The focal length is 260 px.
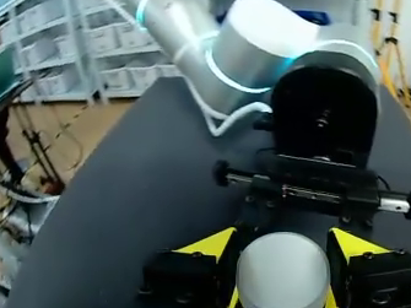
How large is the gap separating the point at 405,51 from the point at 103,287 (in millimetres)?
2543

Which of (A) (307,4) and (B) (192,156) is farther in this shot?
(A) (307,4)

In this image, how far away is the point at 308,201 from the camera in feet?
0.52

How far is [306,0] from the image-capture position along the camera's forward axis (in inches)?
66.21

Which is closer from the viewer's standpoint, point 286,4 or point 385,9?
point 385,9

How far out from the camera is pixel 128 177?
46.2cm

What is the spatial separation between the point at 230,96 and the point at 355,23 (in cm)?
195.3

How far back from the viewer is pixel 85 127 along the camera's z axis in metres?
2.15

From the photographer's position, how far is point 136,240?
0.35 metres

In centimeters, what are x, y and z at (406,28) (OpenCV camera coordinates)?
(163.6, -109.4, 150.9)

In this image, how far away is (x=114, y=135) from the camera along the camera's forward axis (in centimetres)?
57.9

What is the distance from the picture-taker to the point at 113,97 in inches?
95.49

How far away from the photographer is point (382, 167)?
0.36 meters

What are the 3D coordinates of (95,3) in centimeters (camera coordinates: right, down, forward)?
(-108.1, -124.6, 185.8)

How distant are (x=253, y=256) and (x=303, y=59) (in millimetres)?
113

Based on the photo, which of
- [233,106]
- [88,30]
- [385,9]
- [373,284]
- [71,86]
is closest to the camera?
[373,284]

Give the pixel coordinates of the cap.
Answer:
(282, 281)

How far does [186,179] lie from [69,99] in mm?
2634
